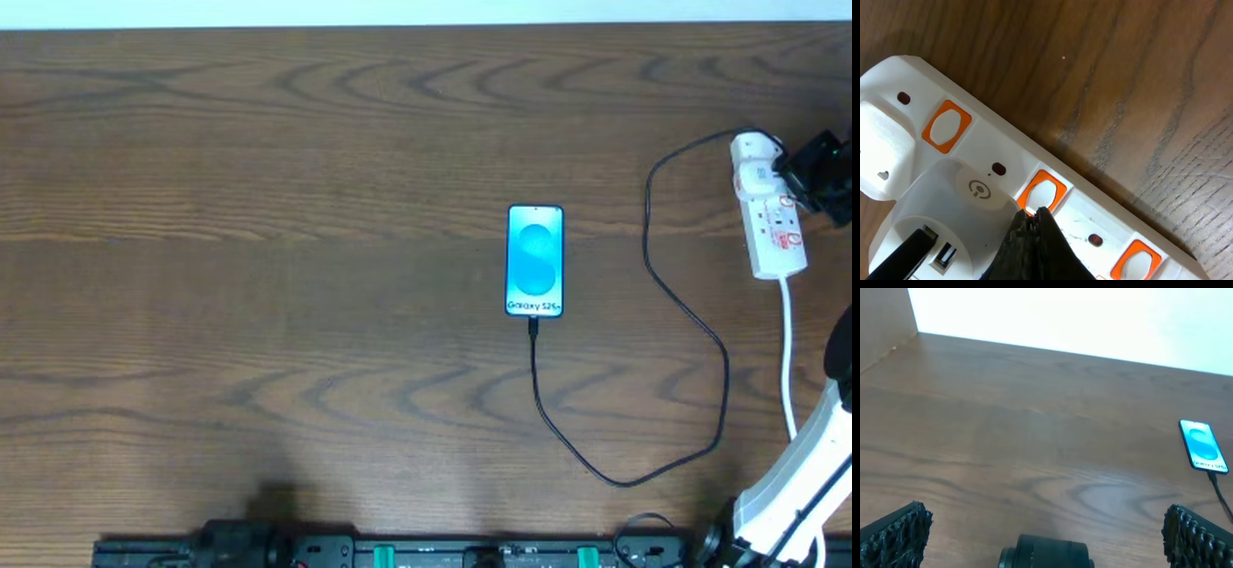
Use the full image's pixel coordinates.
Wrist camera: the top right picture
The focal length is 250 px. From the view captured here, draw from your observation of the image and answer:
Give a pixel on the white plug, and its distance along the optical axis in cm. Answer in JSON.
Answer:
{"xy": [957, 210], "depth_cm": 8.6}

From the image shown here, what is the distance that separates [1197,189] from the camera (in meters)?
0.129

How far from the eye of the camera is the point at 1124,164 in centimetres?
13.0

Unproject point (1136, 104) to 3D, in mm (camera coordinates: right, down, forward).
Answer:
(42, -16, 122)

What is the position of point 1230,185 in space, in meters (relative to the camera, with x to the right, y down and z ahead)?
(0.086, 0.021, 0.126)

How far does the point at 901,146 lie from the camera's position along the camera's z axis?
0.112 meters

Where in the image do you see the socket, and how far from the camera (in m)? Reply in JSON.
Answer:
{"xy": [980, 140], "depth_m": 0.115}

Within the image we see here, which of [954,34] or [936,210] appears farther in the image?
[954,34]

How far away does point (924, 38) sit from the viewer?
0.127 metres

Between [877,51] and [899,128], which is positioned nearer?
[899,128]

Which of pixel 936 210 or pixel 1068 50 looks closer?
pixel 936 210

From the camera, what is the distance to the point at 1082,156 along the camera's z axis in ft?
0.434

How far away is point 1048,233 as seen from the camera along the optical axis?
2.87 inches

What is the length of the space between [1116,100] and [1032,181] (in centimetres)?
5.5

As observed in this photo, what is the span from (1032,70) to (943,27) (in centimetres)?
5.1

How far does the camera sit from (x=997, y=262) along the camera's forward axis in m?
0.060

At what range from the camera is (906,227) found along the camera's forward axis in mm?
87

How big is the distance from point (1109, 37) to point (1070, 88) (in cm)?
2.8

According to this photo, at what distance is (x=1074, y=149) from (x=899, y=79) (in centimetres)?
9.1

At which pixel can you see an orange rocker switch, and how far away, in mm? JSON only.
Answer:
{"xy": [1042, 193], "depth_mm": 117}
